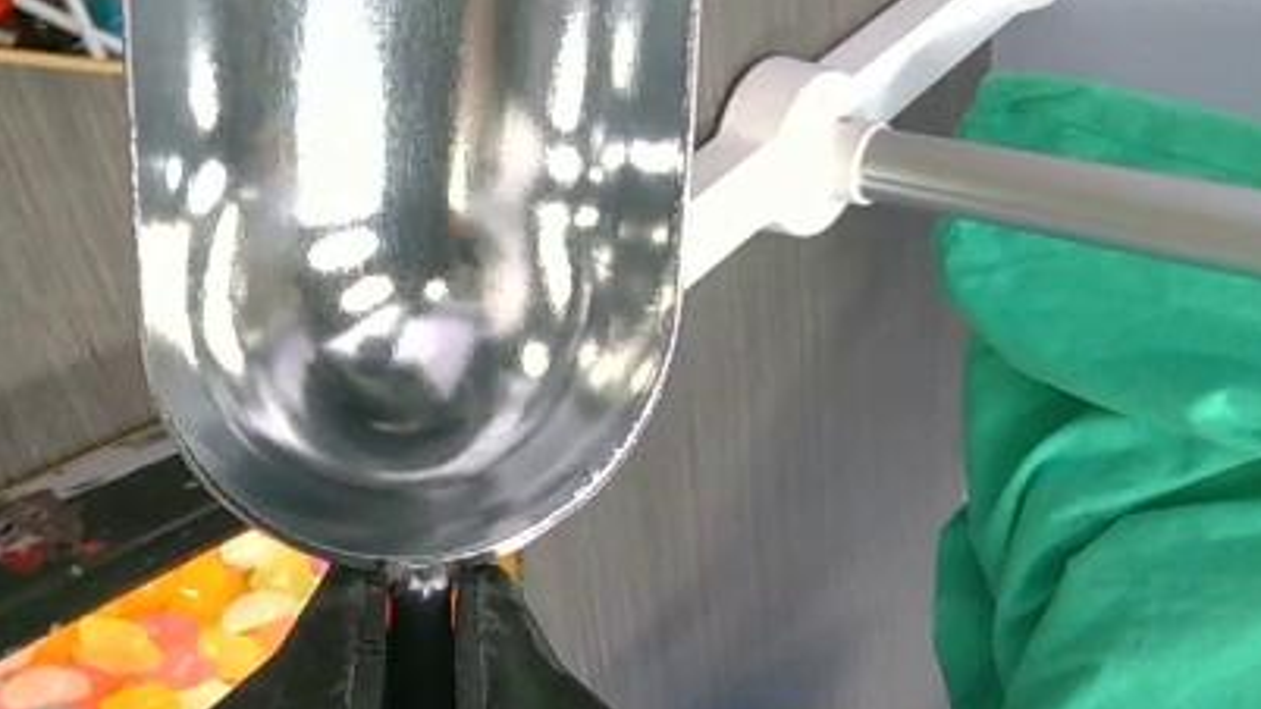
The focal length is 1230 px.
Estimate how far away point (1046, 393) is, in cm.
42.2
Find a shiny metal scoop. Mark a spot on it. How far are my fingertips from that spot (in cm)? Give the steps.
Where the fingertips would meet: pixel (430, 586), depth ≈ 14.9 cm
Shiny metal scoop: pixel (418, 111), depth ≈ 13.1 cm
Forward = object depth − fingertip depth = 13.1 − 14.9 = -1.8 cm
Right of the fingertips ≈ -0.1 cm
Down from the fingertips ≈ -5.3 cm
Distance = √(forward² + right² + down²) = √((-1.8)² + (-0.1)² + (-5.3)²) = 5.6 cm
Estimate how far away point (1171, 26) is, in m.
0.490
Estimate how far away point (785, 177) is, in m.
0.405
